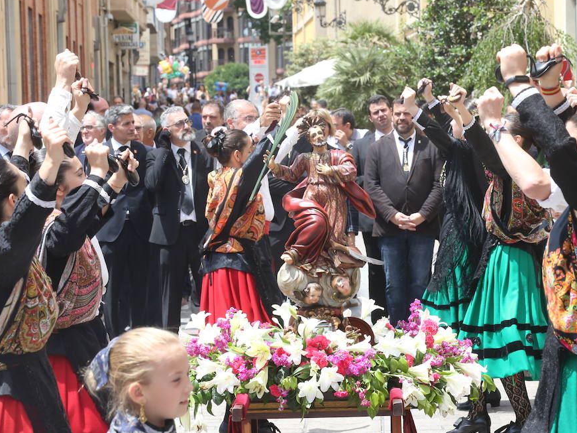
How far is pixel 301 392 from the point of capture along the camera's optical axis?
579cm

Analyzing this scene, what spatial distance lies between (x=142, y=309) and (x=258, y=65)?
3096cm

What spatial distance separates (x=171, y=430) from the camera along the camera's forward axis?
3.44 metres

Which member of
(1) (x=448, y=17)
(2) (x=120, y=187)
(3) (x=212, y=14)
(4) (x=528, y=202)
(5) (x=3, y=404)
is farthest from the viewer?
(3) (x=212, y=14)

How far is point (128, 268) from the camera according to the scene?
9.78m

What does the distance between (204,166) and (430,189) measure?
2.15 meters

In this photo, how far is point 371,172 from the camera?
381 inches

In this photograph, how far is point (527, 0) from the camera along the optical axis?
1610cm

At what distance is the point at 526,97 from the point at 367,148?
6.48 m

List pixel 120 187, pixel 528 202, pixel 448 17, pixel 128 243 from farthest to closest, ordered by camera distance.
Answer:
pixel 448 17, pixel 128 243, pixel 528 202, pixel 120 187

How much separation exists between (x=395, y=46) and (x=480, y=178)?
18.1m

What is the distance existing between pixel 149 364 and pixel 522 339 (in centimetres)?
383

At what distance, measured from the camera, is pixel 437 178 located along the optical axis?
935 centimetres

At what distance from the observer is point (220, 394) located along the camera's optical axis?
19.4 ft

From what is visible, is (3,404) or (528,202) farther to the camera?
(528,202)

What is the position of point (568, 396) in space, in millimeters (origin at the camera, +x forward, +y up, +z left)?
(3967, -608, -943)

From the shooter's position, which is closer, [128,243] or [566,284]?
[566,284]

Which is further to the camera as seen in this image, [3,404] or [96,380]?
[3,404]

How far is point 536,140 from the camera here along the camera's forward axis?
3.86 meters

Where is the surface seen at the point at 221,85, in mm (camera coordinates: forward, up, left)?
(71129, 7853, 4004)

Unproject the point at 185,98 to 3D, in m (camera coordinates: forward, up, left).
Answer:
(52.45, 5.20, 4.53)

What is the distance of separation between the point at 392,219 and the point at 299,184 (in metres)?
2.43

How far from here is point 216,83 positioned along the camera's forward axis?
238 feet
